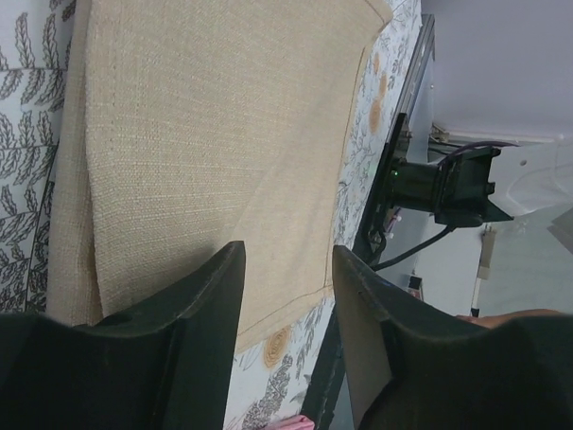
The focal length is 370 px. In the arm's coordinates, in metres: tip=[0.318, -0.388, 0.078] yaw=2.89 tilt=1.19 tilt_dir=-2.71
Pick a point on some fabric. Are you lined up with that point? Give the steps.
Fabric: at (220, 86)
Where the gripper would land if lowered straight down: (213, 236)
Gap right in the picture ≈ 0.012 m
Gap up in the picture ≈ 0.065 m
Picture right, in the arm's axes = (cos(yaw), sin(yaw)) = (cos(2.89), sin(2.89)) = (-0.969, 0.249)
Picture up, in the arm's axes = (-sin(yaw), cos(yaw)) = (-0.249, -0.969)
Move = gap right · picture right + gap up · picture up = 0.012 · (-0.969, 0.249) + 0.065 · (-0.249, -0.969) = (-0.028, -0.060) m
New position = tip + move = (0.318, -0.388) + (-0.028, -0.060) = (0.290, -0.448) m
Distance to move = √((-0.028)² + (-0.060)²) = 0.066 m
Lined up (within 0.02 m)? 0.066 ≥ 0.02, so no
